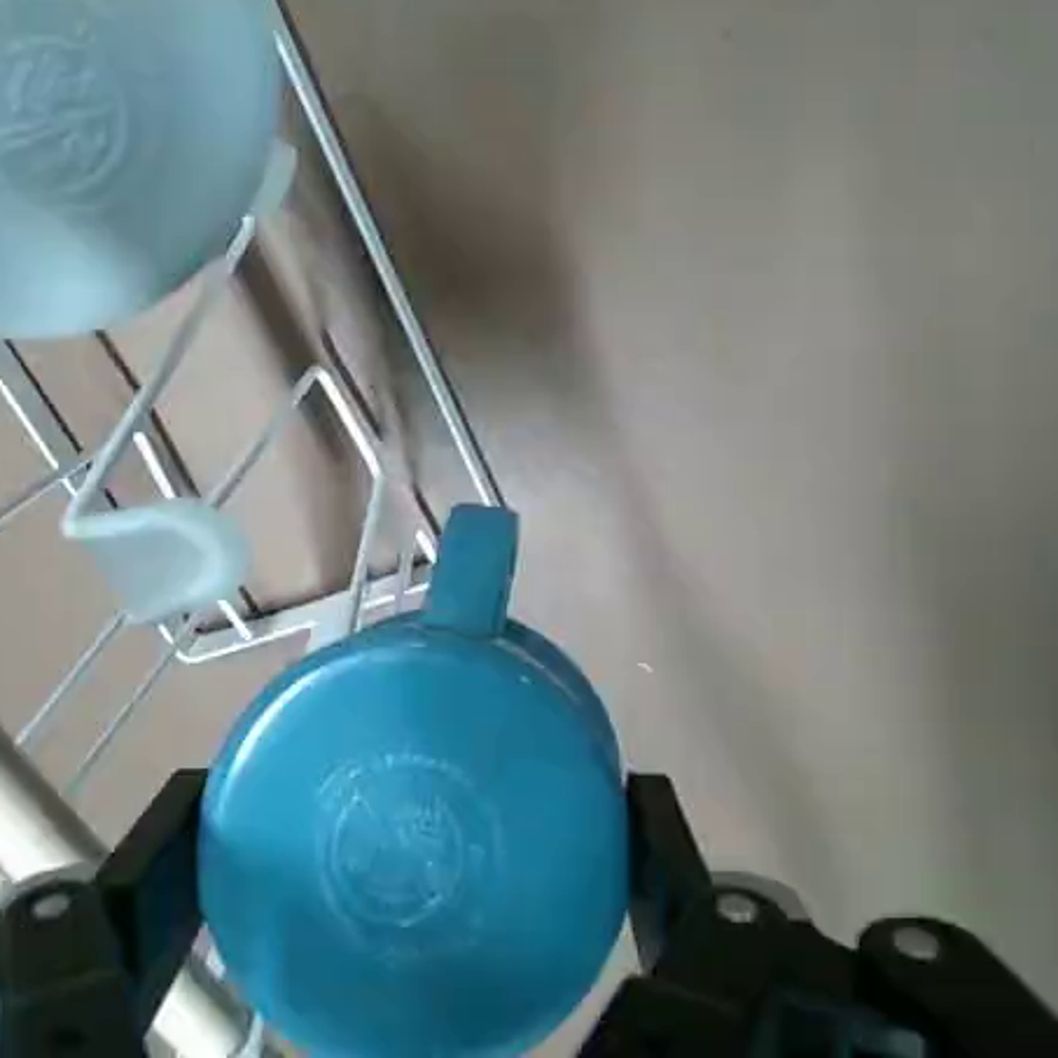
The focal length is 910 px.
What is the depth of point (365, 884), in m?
0.124
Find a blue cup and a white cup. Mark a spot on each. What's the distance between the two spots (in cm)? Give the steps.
Blue cup: at (414, 851), depth ≈ 12.3 cm
White cup: at (26, 110), depth ≈ 10.7 cm
Difference in the image plane ≈ 10.4 cm
Depth difference = 12.3 - 10.7 = 1.6 cm
Total distance = √(difference in the image plane² + depth difference²) = √(10.4² + 1.6²) = 10.5 cm
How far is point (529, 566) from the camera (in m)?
0.325
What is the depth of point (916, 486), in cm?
30.4
